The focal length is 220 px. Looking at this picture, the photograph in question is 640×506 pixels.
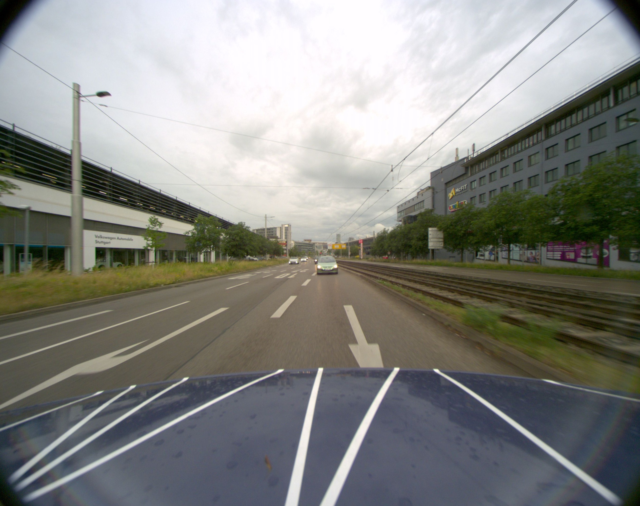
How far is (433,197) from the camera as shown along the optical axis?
63792 millimetres

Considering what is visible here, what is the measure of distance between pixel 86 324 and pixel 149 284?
622 centimetres

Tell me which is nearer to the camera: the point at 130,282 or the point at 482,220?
the point at 130,282

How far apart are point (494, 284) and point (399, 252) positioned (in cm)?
4964

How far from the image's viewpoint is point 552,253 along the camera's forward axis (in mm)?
33533

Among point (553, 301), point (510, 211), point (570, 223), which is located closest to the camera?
point (553, 301)

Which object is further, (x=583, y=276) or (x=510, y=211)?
(x=510, y=211)

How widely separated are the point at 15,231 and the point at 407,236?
5601 centimetres

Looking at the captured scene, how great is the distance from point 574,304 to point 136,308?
1519 centimetres

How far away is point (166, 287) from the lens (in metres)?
12.1

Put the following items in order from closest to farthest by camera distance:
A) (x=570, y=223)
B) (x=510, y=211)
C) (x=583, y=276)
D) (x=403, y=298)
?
(x=403, y=298) < (x=583, y=276) < (x=570, y=223) < (x=510, y=211)

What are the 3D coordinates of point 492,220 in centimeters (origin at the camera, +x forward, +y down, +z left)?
(2989, -462, -2284)

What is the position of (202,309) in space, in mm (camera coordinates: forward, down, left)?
(7439, 1791, 3927)

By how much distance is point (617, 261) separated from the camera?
26461 mm

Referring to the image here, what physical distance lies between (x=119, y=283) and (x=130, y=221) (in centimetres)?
2602

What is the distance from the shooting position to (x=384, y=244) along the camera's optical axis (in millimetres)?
68743

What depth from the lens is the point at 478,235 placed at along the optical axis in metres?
31.9

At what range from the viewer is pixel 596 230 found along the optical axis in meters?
18.1

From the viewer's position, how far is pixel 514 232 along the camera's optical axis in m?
25.3

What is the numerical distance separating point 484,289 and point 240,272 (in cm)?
1975

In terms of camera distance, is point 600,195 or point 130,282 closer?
point 130,282

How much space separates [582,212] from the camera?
1881 cm

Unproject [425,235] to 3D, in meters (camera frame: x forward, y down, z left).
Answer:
(43.47, -3.92, -20.20)
